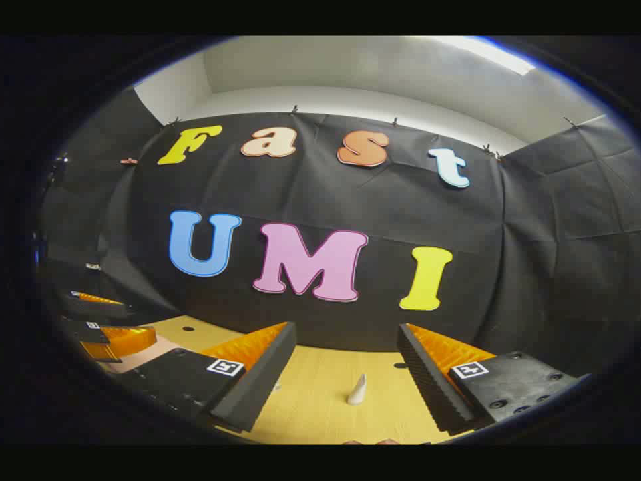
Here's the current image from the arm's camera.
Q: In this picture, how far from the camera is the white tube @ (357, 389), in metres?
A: About 0.355 m from the camera.
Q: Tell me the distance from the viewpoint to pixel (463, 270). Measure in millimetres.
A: I'd say 634 mm.
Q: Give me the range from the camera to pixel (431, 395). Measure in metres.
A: About 0.053 m.
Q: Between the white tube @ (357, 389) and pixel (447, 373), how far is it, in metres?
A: Around 0.458 m, point to point.
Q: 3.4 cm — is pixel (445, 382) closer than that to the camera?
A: No.
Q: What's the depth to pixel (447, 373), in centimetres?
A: 5.6 cm from the camera.
